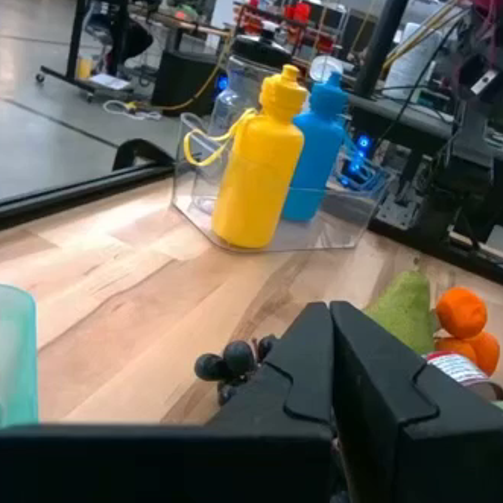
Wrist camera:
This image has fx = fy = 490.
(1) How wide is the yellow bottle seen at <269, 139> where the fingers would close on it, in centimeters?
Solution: 6.6 centimeters
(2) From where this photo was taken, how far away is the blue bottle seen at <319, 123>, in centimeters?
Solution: 59.1 centimeters
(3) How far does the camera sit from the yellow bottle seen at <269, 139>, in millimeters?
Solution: 477 millimeters
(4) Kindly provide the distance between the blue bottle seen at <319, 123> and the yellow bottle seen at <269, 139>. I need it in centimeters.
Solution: 13.4 centimeters
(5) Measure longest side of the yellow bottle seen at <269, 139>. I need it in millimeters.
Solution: 190 millimeters
